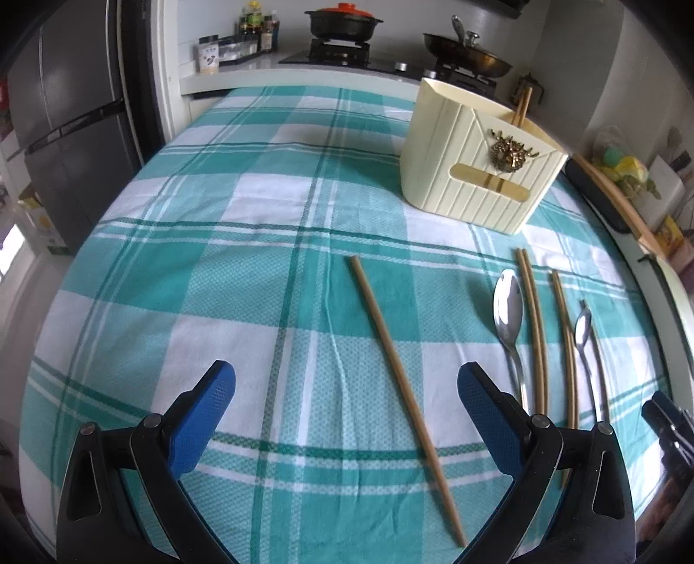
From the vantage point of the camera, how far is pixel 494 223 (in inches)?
10.46

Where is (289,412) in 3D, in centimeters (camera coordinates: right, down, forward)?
(-3.3, 7.4, 14.4)

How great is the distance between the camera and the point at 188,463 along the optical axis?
0.061 m

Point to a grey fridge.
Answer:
[73, 129]

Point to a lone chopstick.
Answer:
(403, 384)

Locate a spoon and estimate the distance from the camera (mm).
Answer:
(510, 313), 190 mm

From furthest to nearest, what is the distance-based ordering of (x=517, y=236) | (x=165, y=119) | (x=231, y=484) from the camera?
(x=165, y=119) > (x=517, y=236) > (x=231, y=484)

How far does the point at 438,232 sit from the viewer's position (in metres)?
0.254

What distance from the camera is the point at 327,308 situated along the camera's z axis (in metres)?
0.190

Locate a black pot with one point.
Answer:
[342,21]

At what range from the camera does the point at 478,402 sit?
0.086 meters

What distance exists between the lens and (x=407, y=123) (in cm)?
43.3

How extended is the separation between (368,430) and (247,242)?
172mm

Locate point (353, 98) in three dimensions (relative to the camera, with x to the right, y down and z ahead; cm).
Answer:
(1.9, -41.4, 48.2)

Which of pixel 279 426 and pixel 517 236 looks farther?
pixel 517 236

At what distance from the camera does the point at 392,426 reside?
0.482 ft

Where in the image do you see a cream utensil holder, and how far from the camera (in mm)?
(472, 173), 224 mm

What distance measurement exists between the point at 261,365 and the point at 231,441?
0.174 ft

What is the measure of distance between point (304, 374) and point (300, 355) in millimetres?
13

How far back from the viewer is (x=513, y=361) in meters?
0.181

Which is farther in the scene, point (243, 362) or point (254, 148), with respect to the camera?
point (254, 148)

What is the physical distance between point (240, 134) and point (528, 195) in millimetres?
396
